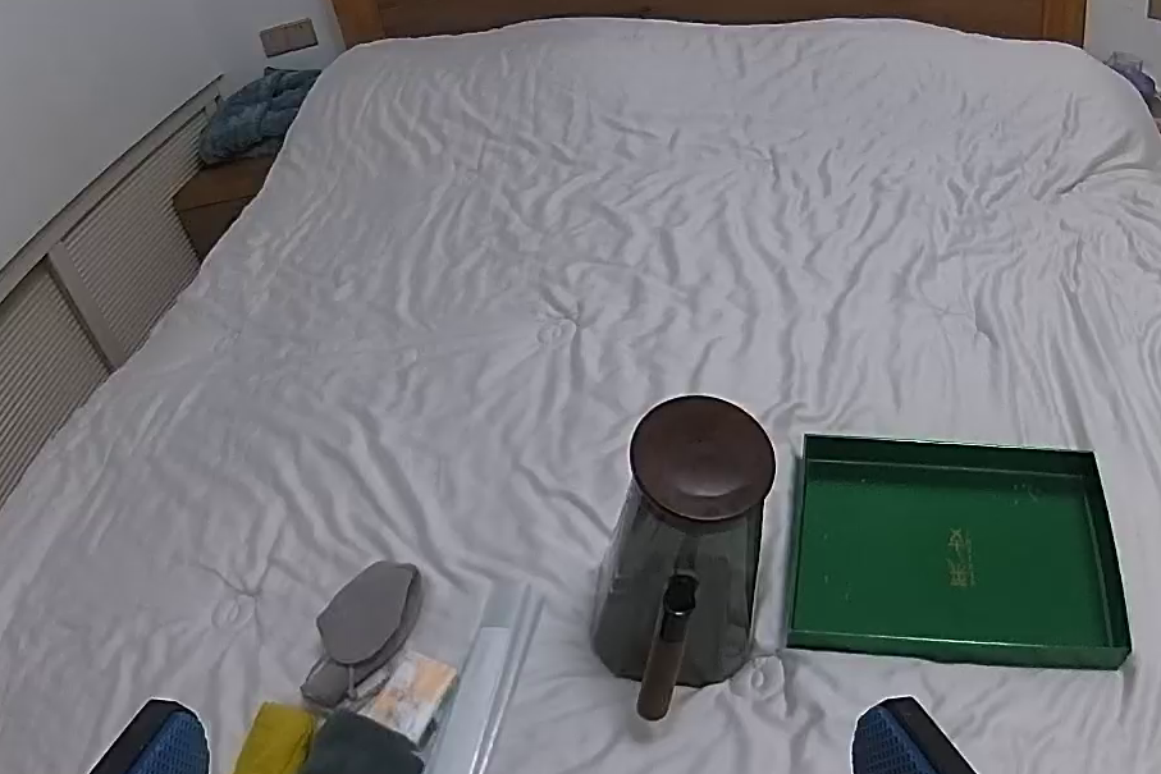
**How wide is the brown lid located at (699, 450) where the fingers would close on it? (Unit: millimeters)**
86 mm or so.

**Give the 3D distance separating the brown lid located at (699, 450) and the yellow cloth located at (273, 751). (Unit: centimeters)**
~40.3 cm

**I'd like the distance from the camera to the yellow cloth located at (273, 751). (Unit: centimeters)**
It's 57.8 cm away.

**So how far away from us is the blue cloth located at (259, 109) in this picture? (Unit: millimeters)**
Maybe 1812 mm.

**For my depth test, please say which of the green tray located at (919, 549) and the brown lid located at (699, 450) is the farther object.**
Farther: the green tray

